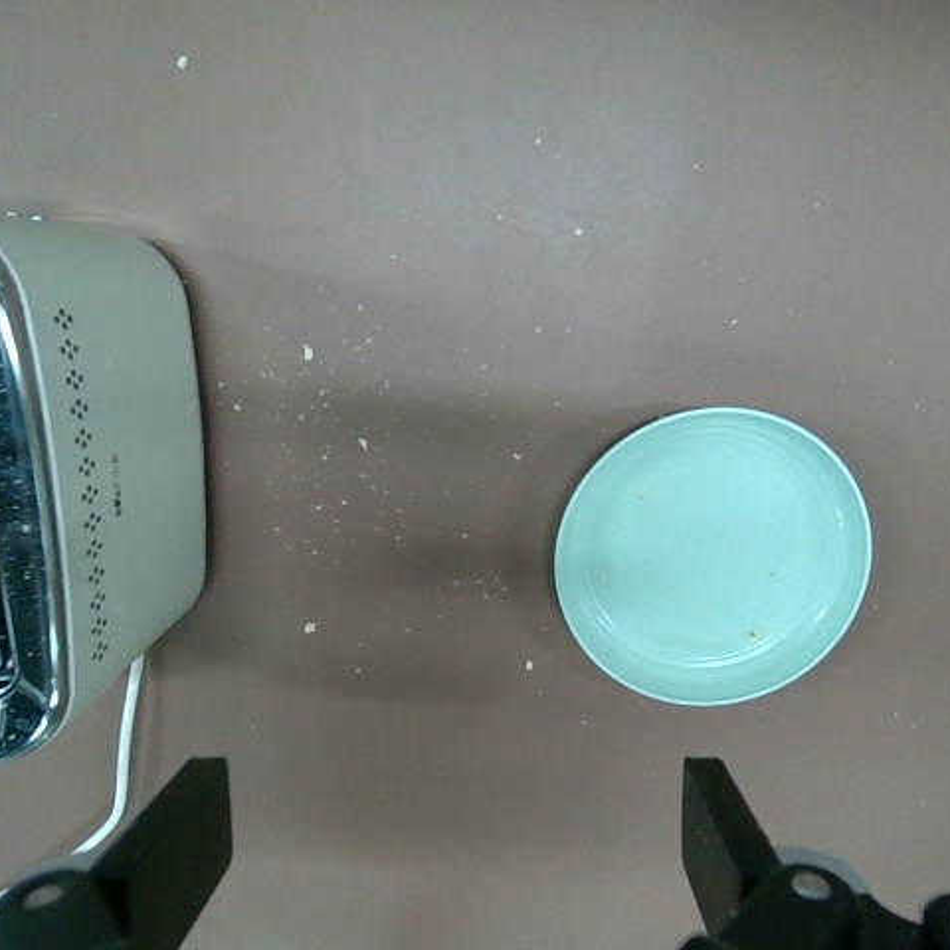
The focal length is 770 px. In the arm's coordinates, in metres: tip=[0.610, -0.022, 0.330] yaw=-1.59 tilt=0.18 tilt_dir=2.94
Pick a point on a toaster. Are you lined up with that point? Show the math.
Toaster: at (36, 474)
Spot straight below the gripper: (508, 440)
Offset right in the picture ≈ -0.188 m
Offset up in the picture ≈ 0.027 m (measured parallel to the ground, though from here the point appears below the landing spot)
Picture right, in the arm's axes = (cos(yaw), sin(yaw)) = (cos(-1.59), sin(-1.59)) = (-0.019, -1.000)
Picture up, in the arm's axes = (-sin(yaw), cos(yaw)) = (1.000, -0.019)
Move = offset right * picture right + offset up * picture up = -0.188 * (-0.019, -1.000) + 0.027 * (1.000, -0.019) = (0.031, 0.187) m
Goal = tip + move = (0.610, -0.022) + (0.031, 0.187) = (0.641, 0.165) m
Length of the move = sqrt(0.031^2 + 0.187^2) = 0.190 m
Lined up (within 0.02 m)? 0.190 >= 0.02, so no
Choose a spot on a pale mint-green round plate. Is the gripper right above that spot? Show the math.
Pale mint-green round plate: at (713, 549)
Spot straight below the gripper: (508, 440)
Offset right in the picture ≈ 0.133 m
Offset up in the picture ≈ -0.073 m
Picture right, in the arm's axes = (cos(yaw), sin(yaw)) = (cos(-1.59), sin(-1.59)) = (-0.019, -1.000)
Picture up, in the arm's axes = (-sin(yaw), cos(yaw)) = (1.000, -0.019)
Move = offset right * picture right + offset up * picture up = 0.133 * (-0.019, -1.000) + (-0.073) * (1.000, -0.019) = (-0.076, -0.132) m
Goal = tip + move = (0.610, -0.022) + (-0.076, -0.132) = (0.534, -0.154) m
Length of the move = sqrt((-0.076)^2 + (-0.132)^2) = 0.152 m
Lined up (within 0.02 m)? 0.152 >= 0.02, so no
